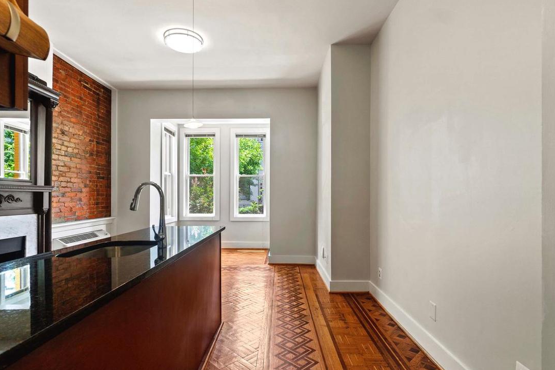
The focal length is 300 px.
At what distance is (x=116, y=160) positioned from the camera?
5.28 metres

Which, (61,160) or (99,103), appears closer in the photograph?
(61,160)

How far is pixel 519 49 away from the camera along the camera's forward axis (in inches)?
56.7

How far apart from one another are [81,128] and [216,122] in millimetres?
2081

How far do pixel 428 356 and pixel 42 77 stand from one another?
15.9 ft

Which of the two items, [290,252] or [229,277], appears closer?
[229,277]

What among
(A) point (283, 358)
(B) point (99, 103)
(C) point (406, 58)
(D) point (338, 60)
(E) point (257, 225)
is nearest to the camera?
(A) point (283, 358)

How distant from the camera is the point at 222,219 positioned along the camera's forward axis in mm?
6592

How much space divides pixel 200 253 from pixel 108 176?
405cm

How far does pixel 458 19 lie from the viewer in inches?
76.1

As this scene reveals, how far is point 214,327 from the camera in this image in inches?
94.4

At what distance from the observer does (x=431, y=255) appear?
2214 millimetres

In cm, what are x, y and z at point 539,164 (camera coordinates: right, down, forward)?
(113, -9, 130)

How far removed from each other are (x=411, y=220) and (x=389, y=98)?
130 centimetres

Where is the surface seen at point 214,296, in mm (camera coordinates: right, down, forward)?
(-507, 898, 2409)

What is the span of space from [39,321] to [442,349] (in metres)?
2.26

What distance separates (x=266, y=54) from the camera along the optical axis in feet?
13.2

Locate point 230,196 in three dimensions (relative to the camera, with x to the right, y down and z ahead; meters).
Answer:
(-1.02, 0.26, 6.57)

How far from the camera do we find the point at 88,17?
10.5 ft

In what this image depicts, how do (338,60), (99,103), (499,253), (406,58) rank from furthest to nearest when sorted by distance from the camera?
(99,103) → (338,60) → (406,58) → (499,253)

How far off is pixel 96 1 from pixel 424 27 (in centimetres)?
296

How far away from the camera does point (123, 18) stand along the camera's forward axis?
321 cm

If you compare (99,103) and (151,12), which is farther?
(99,103)
